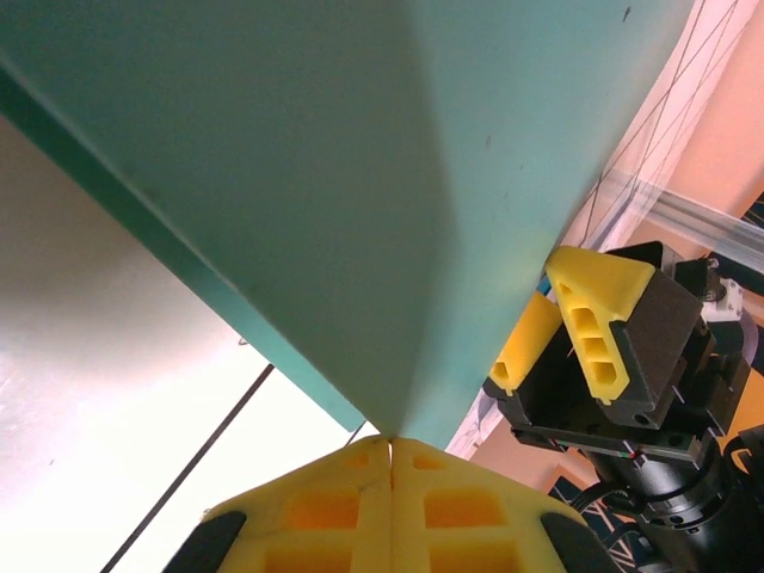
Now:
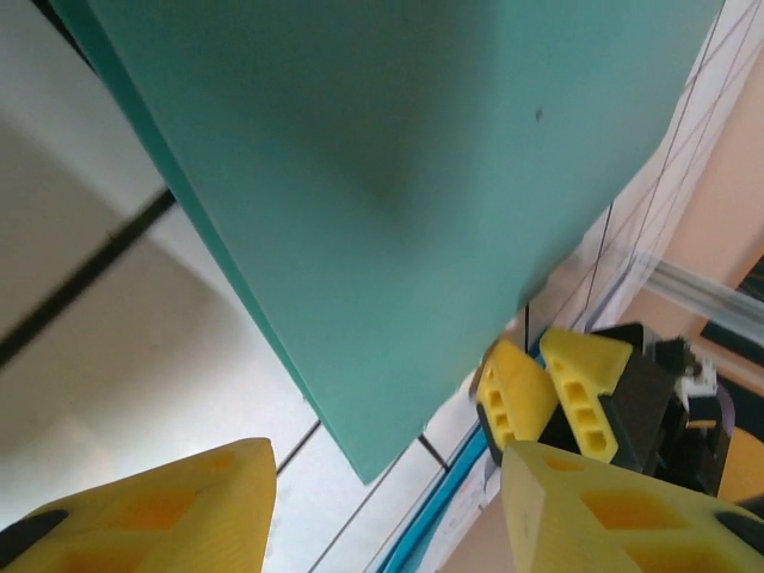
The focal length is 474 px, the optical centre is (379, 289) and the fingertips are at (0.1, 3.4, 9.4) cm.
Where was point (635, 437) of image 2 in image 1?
[650, 369]
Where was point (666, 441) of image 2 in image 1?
[687, 372]
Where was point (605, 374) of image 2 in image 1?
[620, 298]
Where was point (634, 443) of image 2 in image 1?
[648, 376]
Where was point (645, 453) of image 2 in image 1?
[660, 386]
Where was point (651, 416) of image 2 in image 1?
[670, 344]
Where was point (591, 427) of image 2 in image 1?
[600, 358]
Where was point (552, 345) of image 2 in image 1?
[559, 265]
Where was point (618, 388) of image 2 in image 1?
[635, 314]
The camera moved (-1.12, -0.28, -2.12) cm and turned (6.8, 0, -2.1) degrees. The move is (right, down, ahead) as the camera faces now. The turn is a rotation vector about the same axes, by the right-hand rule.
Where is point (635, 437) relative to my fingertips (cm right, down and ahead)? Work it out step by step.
Same point in image 1: (650, 369)
Lens distortion: too large to triangulate
Depth ≈ 20.4 cm
Right of the camera ≈ 11.2 cm
Down from the camera ≈ 6.5 cm
Offset = (right, down, depth) − fingertips = (11.2, 6.5, 20.4) − (0.1, 3.4, 9.4) = (11.1, 3.1, 11.0) cm
Is that point where the fingertips would close? no
